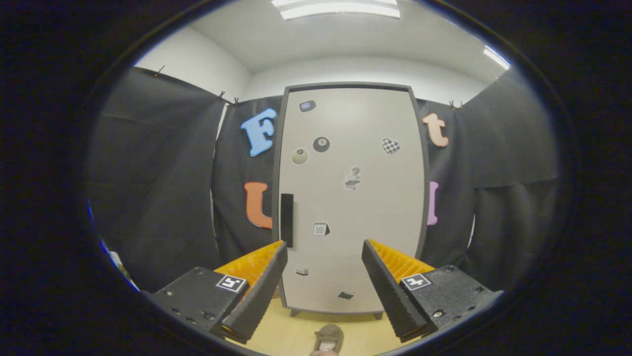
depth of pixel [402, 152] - 0.347m
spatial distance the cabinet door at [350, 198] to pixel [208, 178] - 1.053m
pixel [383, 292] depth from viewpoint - 0.078m
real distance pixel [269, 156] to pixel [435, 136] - 1.103m
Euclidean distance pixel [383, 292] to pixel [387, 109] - 0.439m
